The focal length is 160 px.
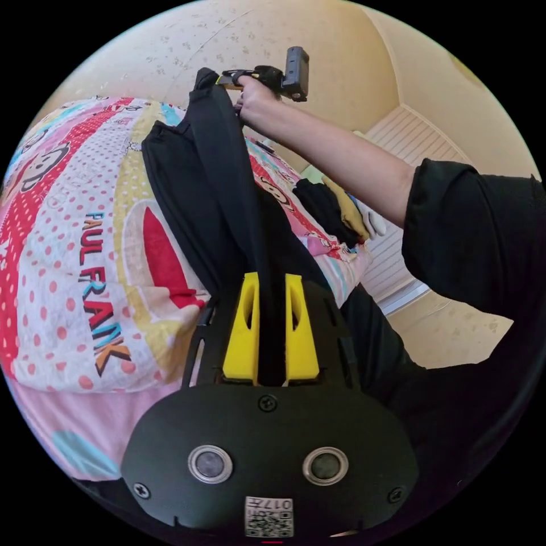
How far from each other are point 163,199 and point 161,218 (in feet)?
0.10

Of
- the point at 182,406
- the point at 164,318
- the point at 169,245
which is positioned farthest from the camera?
the point at 169,245

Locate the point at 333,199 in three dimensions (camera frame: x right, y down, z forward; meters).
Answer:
(0.268, -0.374, 0.665)

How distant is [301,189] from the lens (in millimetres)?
723

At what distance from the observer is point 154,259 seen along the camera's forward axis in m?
0.14

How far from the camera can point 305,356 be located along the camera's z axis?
0.07 meters

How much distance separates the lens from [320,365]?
64 mm

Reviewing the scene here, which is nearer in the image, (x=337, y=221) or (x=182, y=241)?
(x=182, y=241)

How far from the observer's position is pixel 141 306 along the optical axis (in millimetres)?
103

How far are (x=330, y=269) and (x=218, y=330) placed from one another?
365 millimetres

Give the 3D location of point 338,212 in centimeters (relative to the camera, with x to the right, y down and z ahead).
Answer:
(28.4, -30.2, 65.9)

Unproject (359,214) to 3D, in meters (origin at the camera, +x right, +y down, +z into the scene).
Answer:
(0.392, -0.306, 0.663)

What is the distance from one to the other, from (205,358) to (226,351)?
0.01 metres

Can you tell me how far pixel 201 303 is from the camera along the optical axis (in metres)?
0.14

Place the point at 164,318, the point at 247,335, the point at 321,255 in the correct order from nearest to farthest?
the point at 247,335
the point at 164,318
the point at 321,255

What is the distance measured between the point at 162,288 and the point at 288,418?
0.466 feet

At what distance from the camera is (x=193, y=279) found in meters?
0.16

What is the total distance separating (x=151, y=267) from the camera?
12.8cm

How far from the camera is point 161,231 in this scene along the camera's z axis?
0.517 ft

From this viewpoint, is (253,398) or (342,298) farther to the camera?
(342,298)

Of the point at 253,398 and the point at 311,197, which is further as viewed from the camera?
the point at 311,197

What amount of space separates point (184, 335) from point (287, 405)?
111 mm

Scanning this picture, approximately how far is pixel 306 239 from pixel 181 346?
0.35 metres
